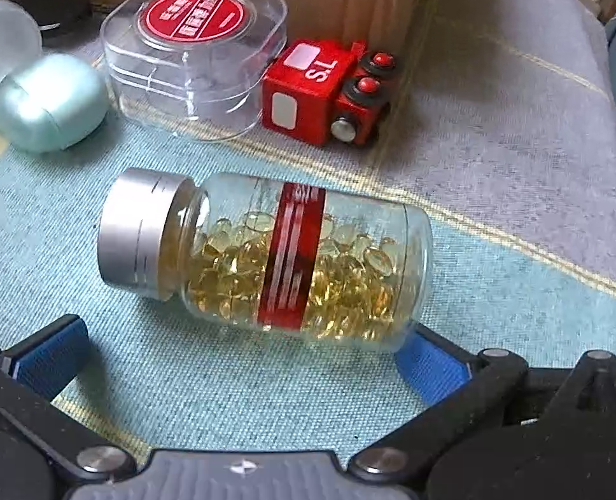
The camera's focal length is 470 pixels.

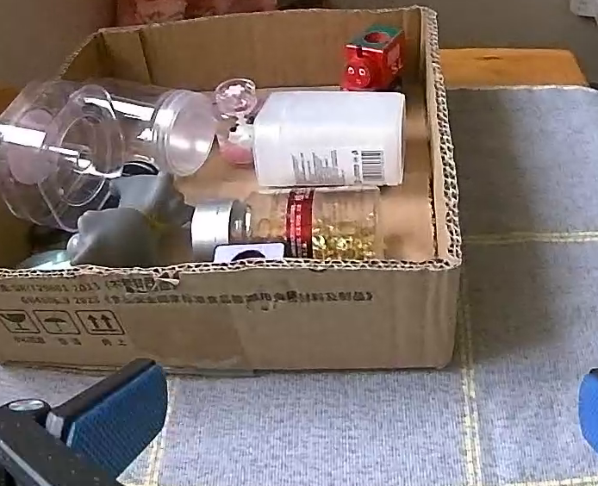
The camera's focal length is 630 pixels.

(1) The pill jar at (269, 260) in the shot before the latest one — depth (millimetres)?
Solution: 124 mm
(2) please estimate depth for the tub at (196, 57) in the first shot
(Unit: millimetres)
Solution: 168 mm
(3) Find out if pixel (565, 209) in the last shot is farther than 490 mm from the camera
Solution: no
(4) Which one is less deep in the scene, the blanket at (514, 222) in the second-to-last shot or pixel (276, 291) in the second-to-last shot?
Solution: pixel (276, 291) in the second-to-last shot
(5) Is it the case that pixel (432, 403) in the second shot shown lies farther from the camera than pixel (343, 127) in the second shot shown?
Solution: no
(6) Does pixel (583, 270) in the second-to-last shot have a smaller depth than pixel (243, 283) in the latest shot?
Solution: yes
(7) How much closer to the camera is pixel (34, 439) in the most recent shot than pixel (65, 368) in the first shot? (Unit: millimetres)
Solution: 30 mm
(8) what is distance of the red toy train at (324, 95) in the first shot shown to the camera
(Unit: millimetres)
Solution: 177 mm
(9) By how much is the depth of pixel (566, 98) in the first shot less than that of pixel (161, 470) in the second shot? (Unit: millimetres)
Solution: 39 mm
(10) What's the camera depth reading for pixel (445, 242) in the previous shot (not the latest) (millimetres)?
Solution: 184 mm
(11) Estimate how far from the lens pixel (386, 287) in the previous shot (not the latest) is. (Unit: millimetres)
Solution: 125 mm
